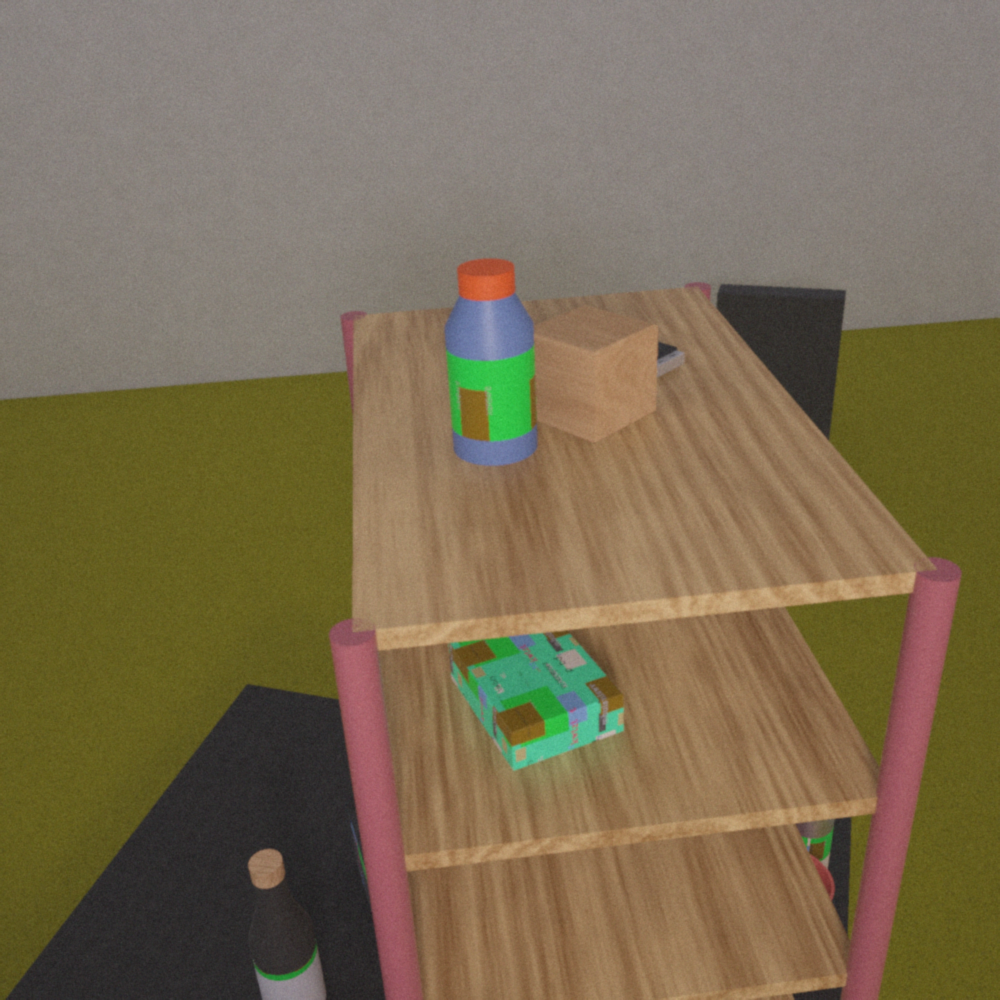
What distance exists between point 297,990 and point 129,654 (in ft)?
5.96

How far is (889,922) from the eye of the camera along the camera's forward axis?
59.6cm

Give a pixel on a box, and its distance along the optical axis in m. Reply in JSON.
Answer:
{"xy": [536, 694], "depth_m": 0.601}

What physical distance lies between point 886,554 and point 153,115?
3682mm

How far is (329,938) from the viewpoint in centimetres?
117.8

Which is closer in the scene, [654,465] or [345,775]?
[654,465]

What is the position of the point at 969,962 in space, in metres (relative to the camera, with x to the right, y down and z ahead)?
(0.791, 0.779, 1.835)

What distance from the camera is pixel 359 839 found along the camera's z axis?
1.20m

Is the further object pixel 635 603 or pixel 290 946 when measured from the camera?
pixel 290 946

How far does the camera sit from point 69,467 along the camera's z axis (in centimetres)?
358.9

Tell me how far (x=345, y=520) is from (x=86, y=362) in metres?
1.50

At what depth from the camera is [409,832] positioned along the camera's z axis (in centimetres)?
55.5

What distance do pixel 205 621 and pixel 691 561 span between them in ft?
8.06

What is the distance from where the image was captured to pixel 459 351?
1.874 feet

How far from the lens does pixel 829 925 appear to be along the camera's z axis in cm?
65.8

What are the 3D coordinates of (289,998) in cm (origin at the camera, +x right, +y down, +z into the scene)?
(-19.8, 46.9, 102.6)

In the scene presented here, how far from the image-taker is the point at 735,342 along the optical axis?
2.412ft

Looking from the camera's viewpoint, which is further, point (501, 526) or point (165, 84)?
point (165, 84)
